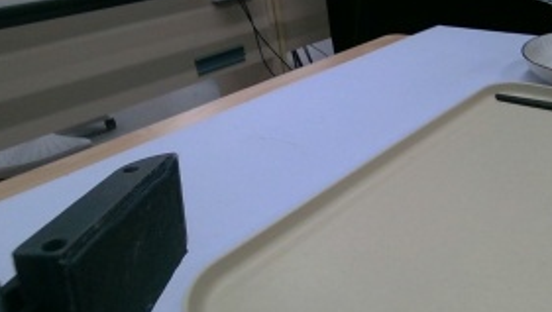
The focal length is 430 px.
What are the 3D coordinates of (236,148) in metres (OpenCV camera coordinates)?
(-0.035, -0.008, 0.406)

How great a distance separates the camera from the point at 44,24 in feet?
4.16

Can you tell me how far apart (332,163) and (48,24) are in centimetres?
121.0

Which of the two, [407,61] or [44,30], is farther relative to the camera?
[44,30]

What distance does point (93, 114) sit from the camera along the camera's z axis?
141.7cm

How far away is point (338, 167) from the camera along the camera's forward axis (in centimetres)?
34.3

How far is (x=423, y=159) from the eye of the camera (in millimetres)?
325

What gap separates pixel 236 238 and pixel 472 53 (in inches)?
16.65

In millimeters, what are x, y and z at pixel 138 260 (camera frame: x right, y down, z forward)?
(-24, 18, 79)

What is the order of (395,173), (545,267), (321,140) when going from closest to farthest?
(545,267) < (395,173) < (321,140)

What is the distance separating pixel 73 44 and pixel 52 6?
1.015 ft

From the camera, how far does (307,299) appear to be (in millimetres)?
228

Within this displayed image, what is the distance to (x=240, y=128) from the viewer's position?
17.50 inches

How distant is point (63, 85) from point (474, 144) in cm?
129.8

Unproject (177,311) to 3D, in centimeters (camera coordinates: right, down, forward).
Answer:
(-5.2, 8.4, 24.1)

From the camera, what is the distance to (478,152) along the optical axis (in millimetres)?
320

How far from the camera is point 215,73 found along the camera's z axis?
158.4 cm

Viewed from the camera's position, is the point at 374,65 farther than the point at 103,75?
No

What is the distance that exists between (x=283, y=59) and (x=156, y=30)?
490mm

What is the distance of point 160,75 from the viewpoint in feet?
4.87

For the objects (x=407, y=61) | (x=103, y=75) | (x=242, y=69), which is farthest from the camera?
(x=242, y=69)

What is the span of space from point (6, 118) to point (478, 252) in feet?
4.51

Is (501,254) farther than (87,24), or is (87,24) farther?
(87,24)
